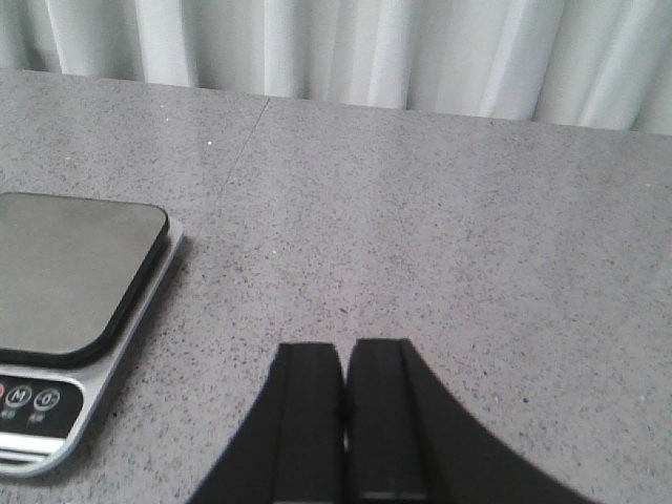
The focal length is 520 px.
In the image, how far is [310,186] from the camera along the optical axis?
1.592 ft

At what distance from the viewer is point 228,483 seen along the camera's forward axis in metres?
0.07

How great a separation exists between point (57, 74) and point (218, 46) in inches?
8.02

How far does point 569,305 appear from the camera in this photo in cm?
38.0

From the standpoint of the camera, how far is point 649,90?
2.045ft

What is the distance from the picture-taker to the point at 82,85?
0.63 metres

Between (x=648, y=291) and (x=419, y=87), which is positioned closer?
(x=648, y=291)

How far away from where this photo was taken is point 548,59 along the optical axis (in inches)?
23.95

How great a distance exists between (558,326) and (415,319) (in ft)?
0.33

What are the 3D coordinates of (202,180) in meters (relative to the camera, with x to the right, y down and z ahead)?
(-0.121, -0.056, 0.481)

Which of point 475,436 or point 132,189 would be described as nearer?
point 475,436

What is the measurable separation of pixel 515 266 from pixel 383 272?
107 millimetres

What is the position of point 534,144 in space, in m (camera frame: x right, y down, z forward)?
(0.227, -0.107, 0.585)

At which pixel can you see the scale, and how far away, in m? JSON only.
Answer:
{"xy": [74, 277], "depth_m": 0.319}

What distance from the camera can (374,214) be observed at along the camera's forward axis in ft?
1.49

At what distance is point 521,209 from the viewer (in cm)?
47.7

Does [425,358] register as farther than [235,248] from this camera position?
No

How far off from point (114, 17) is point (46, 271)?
0.45 metres
